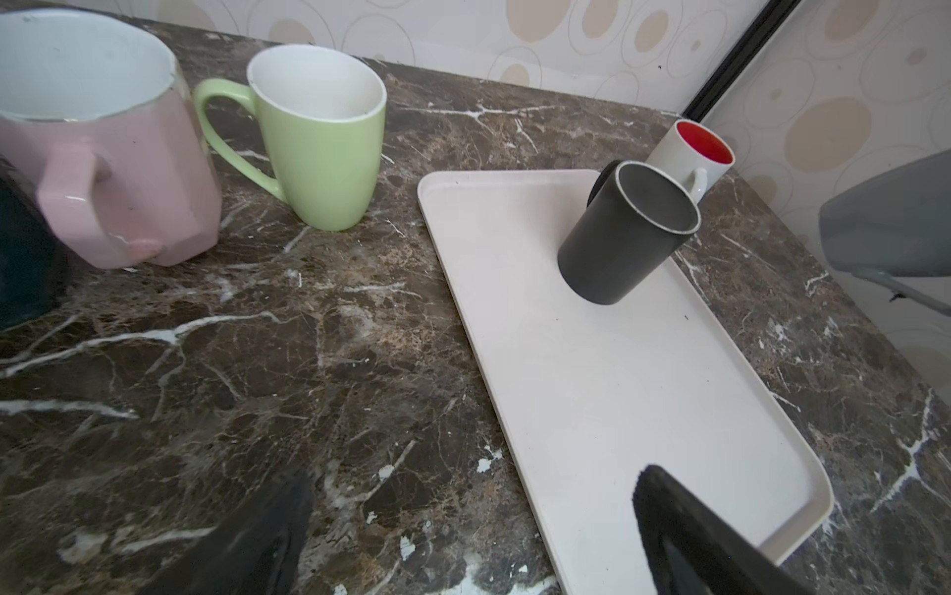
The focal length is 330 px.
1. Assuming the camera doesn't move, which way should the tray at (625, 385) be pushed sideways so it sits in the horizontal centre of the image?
left
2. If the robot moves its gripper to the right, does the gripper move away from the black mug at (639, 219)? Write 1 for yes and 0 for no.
0
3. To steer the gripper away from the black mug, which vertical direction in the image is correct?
down
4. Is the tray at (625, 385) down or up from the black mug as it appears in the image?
down
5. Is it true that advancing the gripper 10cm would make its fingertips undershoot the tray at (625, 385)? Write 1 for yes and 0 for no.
1
